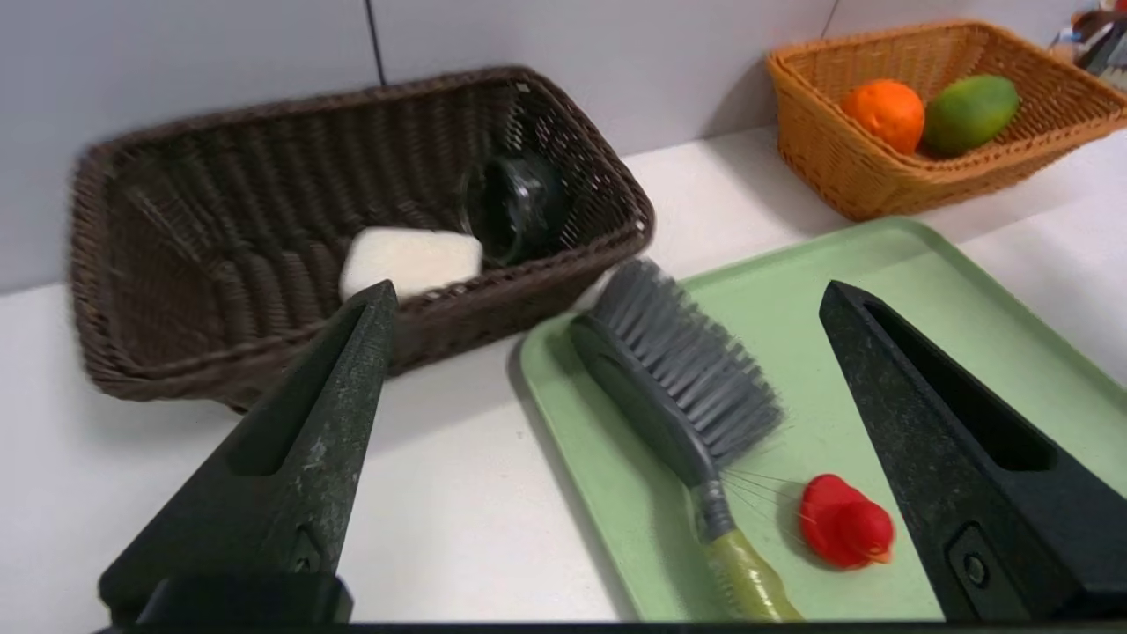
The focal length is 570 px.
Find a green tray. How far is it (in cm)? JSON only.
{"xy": [890, 256], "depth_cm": 46.3}
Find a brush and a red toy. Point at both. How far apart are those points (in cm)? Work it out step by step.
Brush: at (679, 375), depth: about 32.6 cm
Red toy: at (843, 520), depth: about 29.6 cm
Gap across the image: about 10.9 cm
Depth gap = 32.6 - 29.6 = 3.0 cm
Straight-line distance = sqrt(gap across the image^2 + depth gap^2) = sqrt(10.9^2 + 3.0^2) = 11.3 cm
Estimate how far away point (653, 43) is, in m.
0.461
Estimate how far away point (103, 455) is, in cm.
32.2
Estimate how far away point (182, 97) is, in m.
0.345
